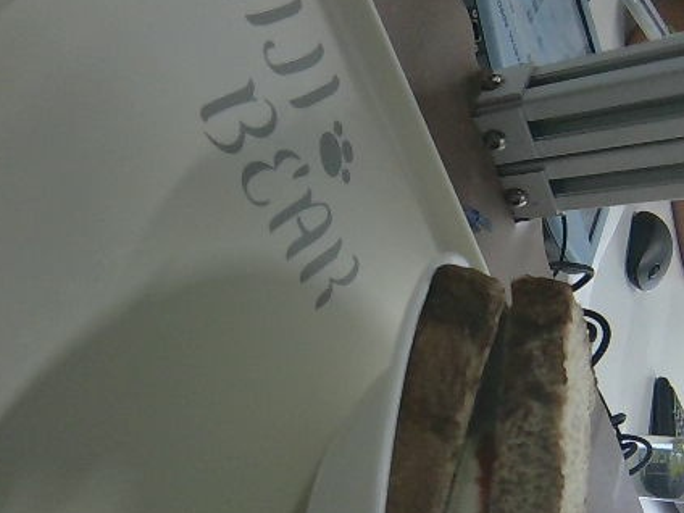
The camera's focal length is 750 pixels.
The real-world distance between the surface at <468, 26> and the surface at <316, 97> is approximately 0.128 m.
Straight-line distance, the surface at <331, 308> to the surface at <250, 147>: 0.062 m.
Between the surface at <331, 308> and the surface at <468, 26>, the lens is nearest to the surface at <331, 308>.
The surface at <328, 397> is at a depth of 0.248 m.
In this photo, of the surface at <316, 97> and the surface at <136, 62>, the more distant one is the surface at <316, 97>.
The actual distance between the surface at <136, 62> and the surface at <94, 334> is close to 0.071 m.
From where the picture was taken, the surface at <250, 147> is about 0.228 m away.
